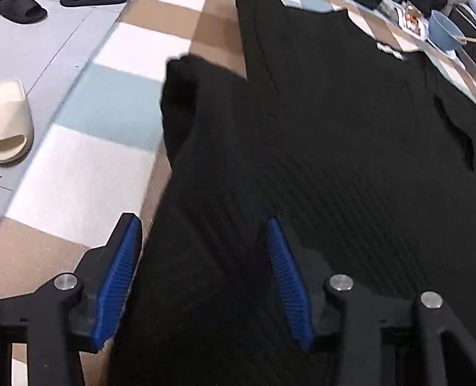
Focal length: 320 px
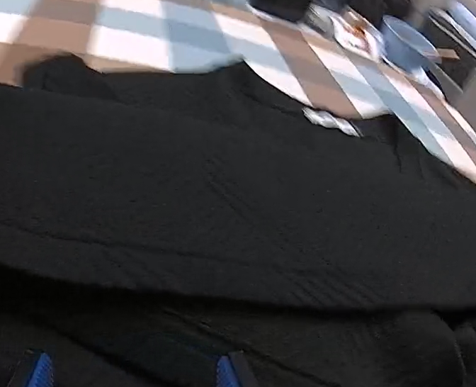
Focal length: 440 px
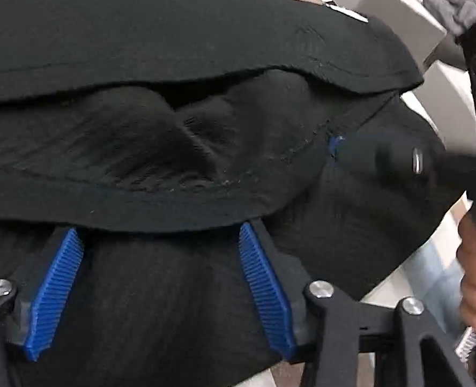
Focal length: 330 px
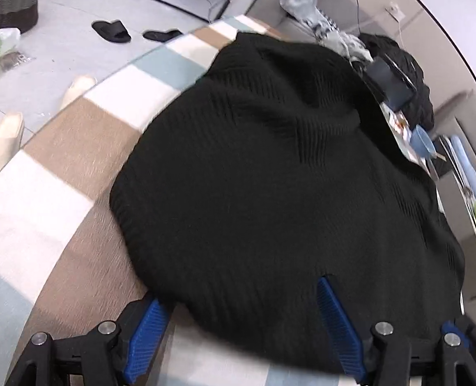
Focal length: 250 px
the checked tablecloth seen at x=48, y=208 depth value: 11.8cm.
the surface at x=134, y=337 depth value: 7.1cm.
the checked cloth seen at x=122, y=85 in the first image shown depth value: 21.6cm.
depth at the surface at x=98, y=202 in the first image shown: 16.6cm.
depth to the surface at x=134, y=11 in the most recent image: 126.3cm.
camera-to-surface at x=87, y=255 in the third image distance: 11.9cm.
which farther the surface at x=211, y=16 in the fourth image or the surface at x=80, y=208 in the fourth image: The surface at x=211, y=16 in the fourth image.
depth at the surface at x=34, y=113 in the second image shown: 16.2cm.
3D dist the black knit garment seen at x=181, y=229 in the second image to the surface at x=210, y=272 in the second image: 2.0cm.
